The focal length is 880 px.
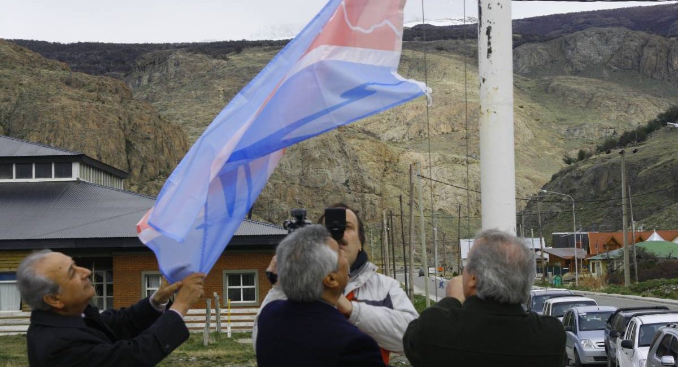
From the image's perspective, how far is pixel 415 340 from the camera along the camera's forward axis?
411cm

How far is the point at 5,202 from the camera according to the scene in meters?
36.0

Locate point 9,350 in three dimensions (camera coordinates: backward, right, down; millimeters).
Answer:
(-23312, -8766, 4462)

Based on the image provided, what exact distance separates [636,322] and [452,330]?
13317 mm

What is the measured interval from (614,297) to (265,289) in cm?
2010

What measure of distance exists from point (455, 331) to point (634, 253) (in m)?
53.9

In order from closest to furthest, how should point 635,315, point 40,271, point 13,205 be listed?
point 40,271 → point 635,315 → point 13,205

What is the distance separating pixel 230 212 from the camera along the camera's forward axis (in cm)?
518

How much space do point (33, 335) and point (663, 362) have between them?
32.7 feet

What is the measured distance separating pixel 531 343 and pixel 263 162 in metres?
2.11

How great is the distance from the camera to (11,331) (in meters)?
31.0

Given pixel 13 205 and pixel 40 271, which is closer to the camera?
pixel 40 271

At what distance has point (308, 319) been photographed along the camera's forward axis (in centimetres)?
391

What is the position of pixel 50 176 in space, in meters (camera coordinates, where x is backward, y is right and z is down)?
(-37.56, -12.40, -0.30)

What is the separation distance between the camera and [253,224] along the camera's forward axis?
33.8 m

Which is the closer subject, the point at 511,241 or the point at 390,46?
the point at 511,241

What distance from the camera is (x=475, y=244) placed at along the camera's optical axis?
4.27 m

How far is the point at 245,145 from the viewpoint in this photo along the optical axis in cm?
521

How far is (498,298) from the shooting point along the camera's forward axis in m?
4.12

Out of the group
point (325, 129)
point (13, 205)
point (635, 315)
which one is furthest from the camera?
point (13, 205)

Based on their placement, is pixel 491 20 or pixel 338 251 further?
pixel 491 20

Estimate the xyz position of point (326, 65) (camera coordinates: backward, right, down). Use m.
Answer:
(-5.63, -0.08, -0.76)

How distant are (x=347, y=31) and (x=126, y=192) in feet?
108
